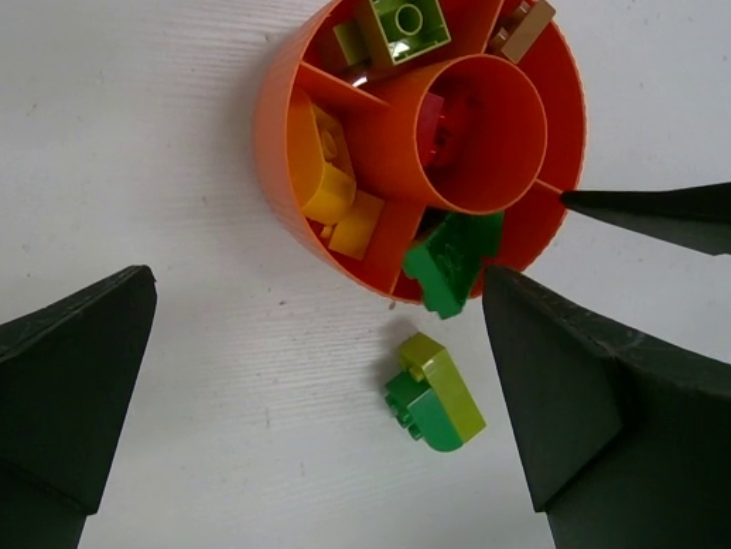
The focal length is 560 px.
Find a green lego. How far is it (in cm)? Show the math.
Pixel: (399, 17)
Edge pixels: (363, 34), (440, 9)
Apparent span = √((440 − 363)² + (34 − 9)²) = 81 px
True span ≈ 3.5 cm
Distance from the camera = focal length × true span / apparent span = 560 × 3.5 / 81 = 24.2 cm
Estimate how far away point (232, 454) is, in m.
0.32
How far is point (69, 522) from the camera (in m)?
0.10
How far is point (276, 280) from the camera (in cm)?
31.7
